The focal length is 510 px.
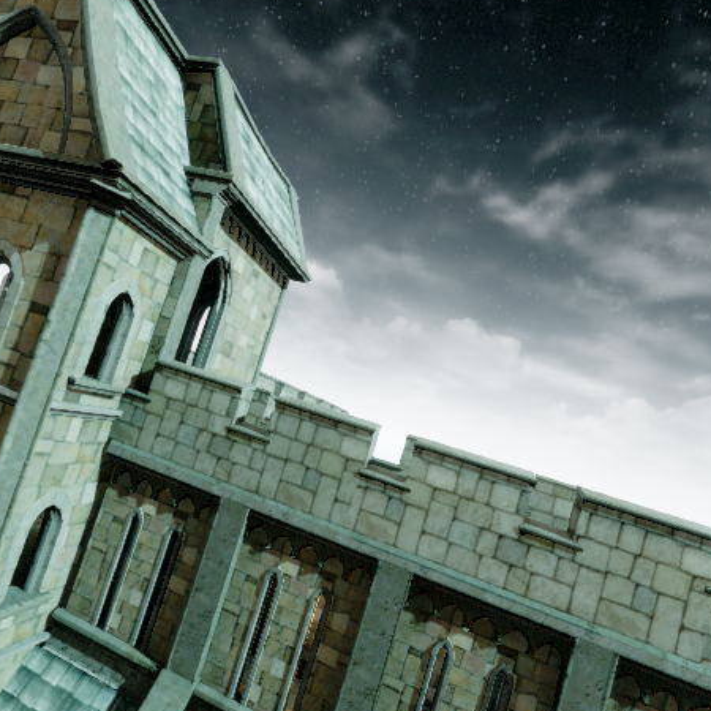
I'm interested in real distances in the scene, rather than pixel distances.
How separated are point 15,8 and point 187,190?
4.55 metres

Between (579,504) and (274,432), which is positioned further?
(274,432)

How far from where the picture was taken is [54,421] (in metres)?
8.69

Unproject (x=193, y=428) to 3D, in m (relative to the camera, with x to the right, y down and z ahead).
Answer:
(-3.33, 1.51, 9.97)

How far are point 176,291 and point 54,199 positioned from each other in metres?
3.00

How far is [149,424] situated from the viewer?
399 inches

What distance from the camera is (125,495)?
10162 mm

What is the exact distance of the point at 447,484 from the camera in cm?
898

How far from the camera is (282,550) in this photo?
30.9 ft

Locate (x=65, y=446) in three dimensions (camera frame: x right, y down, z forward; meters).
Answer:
(-5.57, 1.75, 9.11)

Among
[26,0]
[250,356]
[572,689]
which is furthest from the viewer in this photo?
[250,356]

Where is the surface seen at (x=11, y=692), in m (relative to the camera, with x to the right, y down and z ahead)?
(-6.68, 6.57, 9.00)

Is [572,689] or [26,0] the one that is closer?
[572,689]

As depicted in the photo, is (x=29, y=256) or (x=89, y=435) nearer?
(x=29, y=256)

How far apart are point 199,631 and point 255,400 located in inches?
231

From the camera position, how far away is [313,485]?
9349 mm

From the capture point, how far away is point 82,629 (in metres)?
9.57

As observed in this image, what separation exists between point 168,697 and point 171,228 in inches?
351

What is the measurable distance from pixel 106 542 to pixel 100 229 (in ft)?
20.9

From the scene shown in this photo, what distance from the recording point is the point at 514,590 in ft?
27.9

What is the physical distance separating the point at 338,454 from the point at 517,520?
3.22 meters

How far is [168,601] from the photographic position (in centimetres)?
959

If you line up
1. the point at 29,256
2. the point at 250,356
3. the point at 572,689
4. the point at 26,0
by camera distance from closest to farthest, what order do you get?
the point at 572,689, the point at 29,256, the point at 26,0, the point at 250,356
